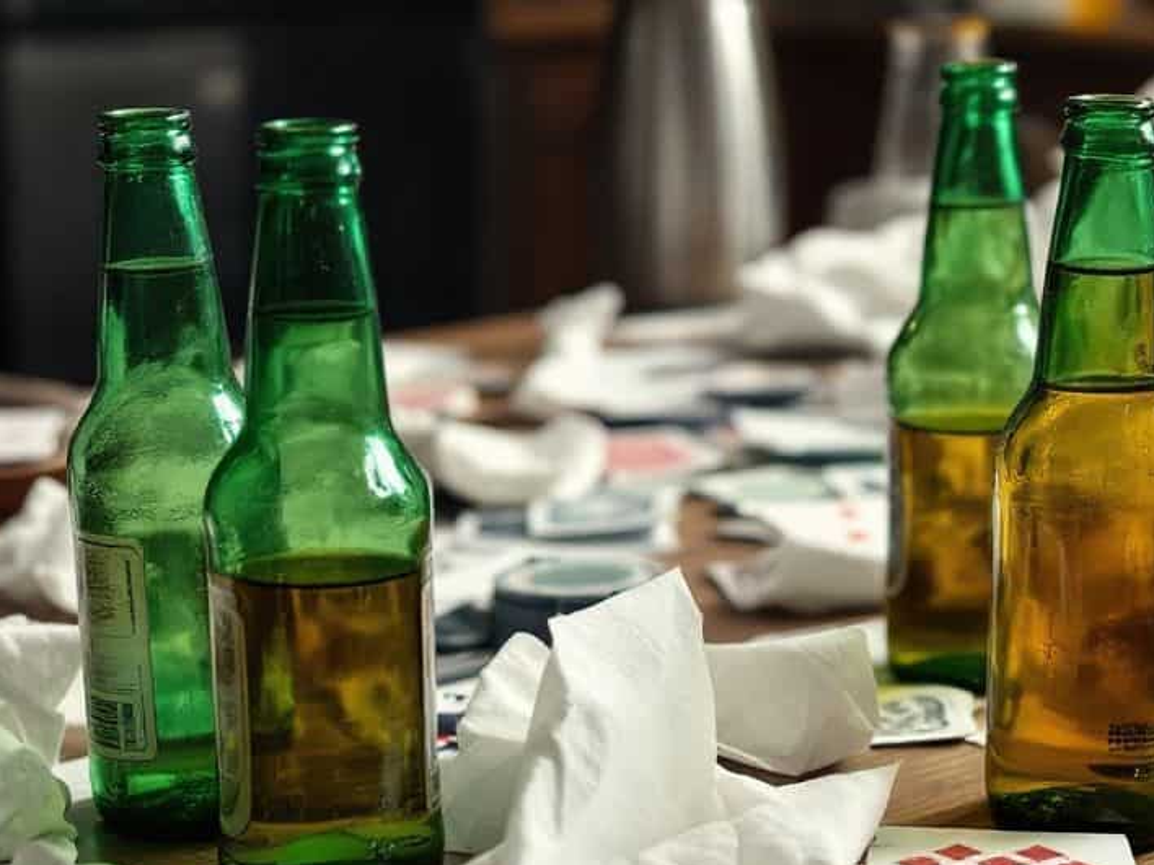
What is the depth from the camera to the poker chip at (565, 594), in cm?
107.8
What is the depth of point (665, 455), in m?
1.52
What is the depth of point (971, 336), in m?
1.09
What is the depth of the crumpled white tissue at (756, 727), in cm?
93.3
